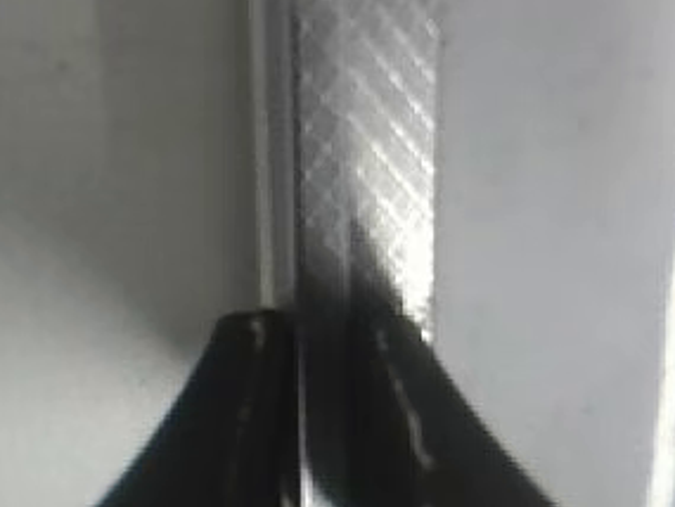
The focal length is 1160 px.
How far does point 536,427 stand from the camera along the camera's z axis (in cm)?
14.7

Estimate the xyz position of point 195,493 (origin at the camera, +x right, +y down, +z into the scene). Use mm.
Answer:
(-10, 17, 88)

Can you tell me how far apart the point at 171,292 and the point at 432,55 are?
3.7cm

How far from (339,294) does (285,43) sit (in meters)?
0.03

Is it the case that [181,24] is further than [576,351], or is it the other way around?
[576,351]

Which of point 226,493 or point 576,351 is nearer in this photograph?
point 226,493

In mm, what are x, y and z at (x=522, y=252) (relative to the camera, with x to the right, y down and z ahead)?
(21, 0, 134)

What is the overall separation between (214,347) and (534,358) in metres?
0.04

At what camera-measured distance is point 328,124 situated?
0.11m

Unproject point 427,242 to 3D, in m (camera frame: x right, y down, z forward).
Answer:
(0.009, -0.001, 0.119)

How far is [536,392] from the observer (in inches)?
5.68

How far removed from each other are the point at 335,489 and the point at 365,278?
1.02 inches

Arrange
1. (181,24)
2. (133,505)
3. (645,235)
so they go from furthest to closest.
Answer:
(645,235)
(181,24)
(133,505)

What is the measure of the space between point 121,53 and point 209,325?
3.2cm

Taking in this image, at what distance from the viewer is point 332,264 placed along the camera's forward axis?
114 millimetres

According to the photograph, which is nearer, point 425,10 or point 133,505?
point 133,505

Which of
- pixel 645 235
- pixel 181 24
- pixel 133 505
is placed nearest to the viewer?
pixel 133 505

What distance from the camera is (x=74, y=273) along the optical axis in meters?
0.12

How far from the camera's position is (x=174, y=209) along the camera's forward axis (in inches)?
4.67

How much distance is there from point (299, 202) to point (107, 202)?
0.02 m

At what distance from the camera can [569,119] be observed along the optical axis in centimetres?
12.8

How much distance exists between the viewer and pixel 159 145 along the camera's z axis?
0.377 feet

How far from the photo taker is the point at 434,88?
114 millimetres
